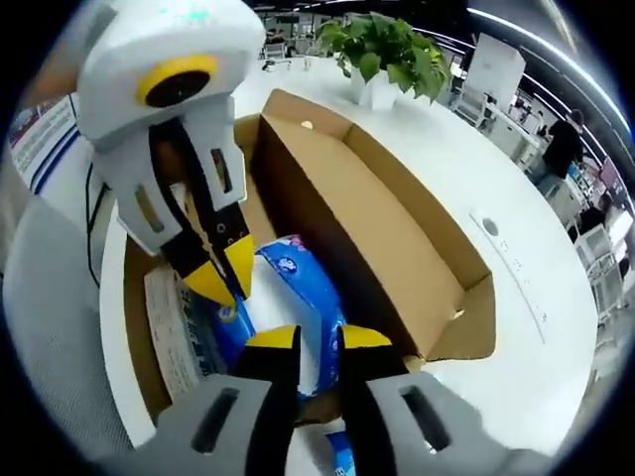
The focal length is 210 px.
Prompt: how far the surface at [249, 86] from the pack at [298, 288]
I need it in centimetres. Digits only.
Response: 76.0

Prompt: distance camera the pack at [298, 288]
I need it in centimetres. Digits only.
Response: 14.3

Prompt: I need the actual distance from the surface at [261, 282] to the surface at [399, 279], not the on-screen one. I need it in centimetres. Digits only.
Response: 9.6

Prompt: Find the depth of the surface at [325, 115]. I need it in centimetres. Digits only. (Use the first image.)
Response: 27.6

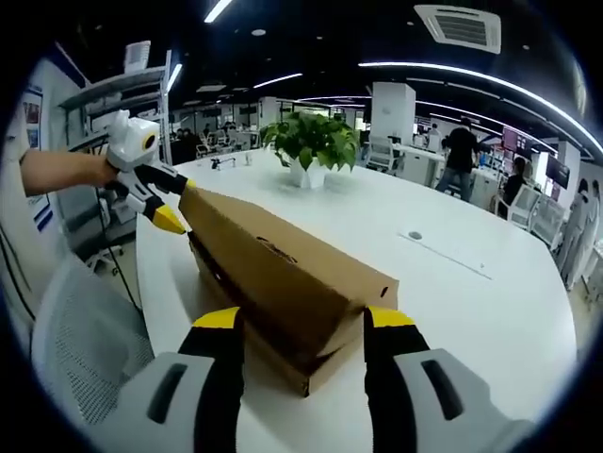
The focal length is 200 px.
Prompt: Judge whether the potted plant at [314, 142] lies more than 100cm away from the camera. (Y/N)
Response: N

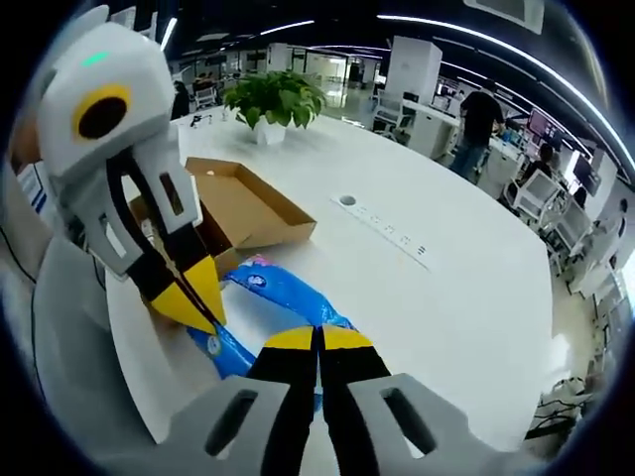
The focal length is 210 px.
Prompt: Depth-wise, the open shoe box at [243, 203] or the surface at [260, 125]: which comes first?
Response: open shoe box at [243, 203]

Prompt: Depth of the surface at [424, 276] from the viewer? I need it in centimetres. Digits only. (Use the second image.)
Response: 33.6

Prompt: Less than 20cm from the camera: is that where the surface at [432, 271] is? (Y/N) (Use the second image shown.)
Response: N

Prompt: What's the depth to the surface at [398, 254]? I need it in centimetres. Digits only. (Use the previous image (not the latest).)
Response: 40.3

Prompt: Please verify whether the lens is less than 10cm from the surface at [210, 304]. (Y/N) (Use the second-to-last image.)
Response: N

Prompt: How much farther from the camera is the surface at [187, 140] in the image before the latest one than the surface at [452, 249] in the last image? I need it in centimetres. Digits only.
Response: 205.9

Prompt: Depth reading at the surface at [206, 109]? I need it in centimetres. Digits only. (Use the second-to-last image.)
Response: 547.5

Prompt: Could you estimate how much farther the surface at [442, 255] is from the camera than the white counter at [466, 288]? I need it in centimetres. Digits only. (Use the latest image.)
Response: 6.0

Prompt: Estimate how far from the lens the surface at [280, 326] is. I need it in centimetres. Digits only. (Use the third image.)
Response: 13.1

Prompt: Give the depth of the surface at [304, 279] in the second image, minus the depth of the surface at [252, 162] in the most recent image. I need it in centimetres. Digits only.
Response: -52.0

